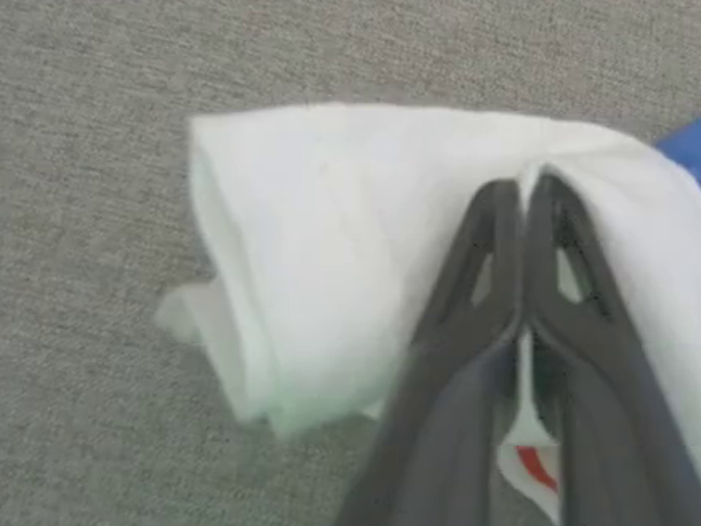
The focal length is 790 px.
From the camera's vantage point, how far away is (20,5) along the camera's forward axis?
0.560 feet

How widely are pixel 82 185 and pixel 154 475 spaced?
0.056m

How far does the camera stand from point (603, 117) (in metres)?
0.172

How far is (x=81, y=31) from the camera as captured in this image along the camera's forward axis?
17.0cm

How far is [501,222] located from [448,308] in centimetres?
1.5

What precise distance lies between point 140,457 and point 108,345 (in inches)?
0.82

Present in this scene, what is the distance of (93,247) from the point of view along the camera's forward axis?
0.159 m

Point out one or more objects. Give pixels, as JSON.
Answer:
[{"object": "bunched white sleeve", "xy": [337, 242]}]

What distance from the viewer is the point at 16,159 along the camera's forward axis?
0.162 meters

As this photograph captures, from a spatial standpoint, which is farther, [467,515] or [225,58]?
[225,58]

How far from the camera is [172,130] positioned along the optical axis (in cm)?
16.5

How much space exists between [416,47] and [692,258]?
0.099m

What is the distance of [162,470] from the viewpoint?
15.0 centimetres

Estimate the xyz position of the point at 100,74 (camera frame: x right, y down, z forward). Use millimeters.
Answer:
(-51, -39, 167)

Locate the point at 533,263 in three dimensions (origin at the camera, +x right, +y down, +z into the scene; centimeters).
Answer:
(2.0, 0.0, 8.5)

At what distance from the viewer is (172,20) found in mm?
172

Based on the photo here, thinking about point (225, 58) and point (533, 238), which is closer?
point (533, 238)
